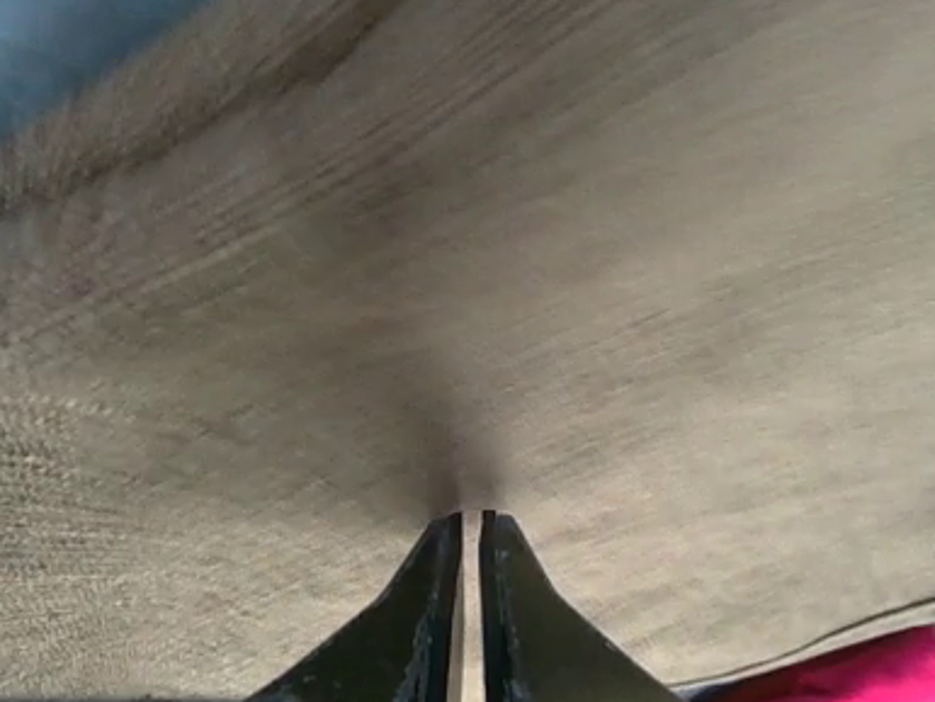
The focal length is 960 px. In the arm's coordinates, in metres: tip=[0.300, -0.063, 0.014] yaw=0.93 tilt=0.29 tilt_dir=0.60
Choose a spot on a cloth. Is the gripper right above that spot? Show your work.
Cloth: at (739, 207)
Spot straight below the gripper: (465, 522)
Offset right in the image ≈ 0.034 m
Offset up in the image ≈ 0.059 m
Image right, in the arm's axes = (cos(yaw), sin(yaw)) = (cos(0.93), sin(0.93)) = (0.598, 0.802)
Image up, in the arm's axes = (-sin(yaw), cos(yaw)) = (-0.802, 0.598)
Move = offset right * image right + offset up * image up = 0.034 * (0.598, 0.802) + 0.059 * (-0.802, 0.598) = (-0.027, 0.063) m
New position = tip + move = (0.300, -0.063) + (-0.027, 0.063) = (0.273, 0.000) m
Distance to move = sqrt((-0.027)^2 + 0.063^2) = 0.069 m
Lined up (within 0.02 m)? 0.069 >= 0.02, so no
